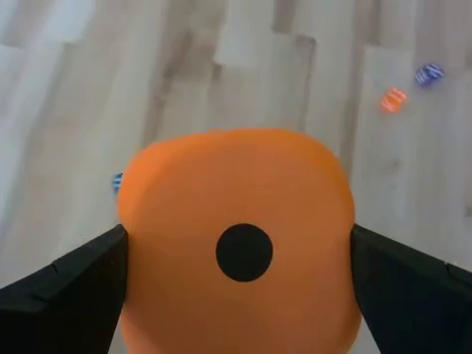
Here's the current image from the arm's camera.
Prompt: Q: lateral offset of the orange die from the end effector's fingertips. [centimetres]
Response: The lateral shift required before the jaws line up with the orange die is 14.2 centimeters to the right.

Prompt: Identify whether the end effector should move up or down in the wrist image to point at the orange die.
Response: Judging by the wrist camera, the tool tip reaches alignment with the orange die by moving up.

Prompt: Given the gripper's current pointing direction, how far ahead of the fingertips is the orange die in centimetres?
Response: For the fingertips to be even with the orange die, the arm must advance 17.3 centimeters.

